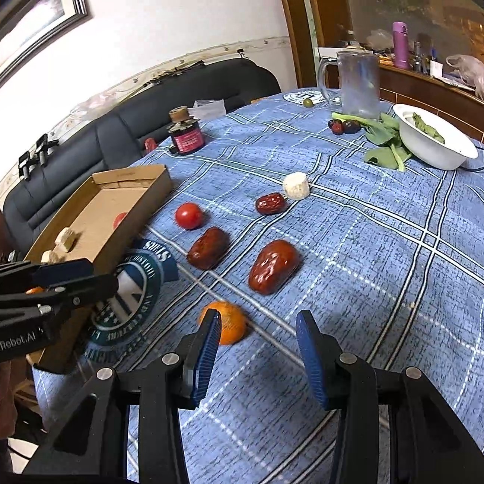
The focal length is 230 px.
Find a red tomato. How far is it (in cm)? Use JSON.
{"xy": [187, 216], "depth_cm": 23.3}
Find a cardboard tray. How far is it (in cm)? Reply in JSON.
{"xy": [94, 204], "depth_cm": 33.4}
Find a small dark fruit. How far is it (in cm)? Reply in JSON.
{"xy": [351, 126], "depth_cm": 32.6}
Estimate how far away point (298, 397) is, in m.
0.131
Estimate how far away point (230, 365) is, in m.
0.152
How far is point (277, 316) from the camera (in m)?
0.170
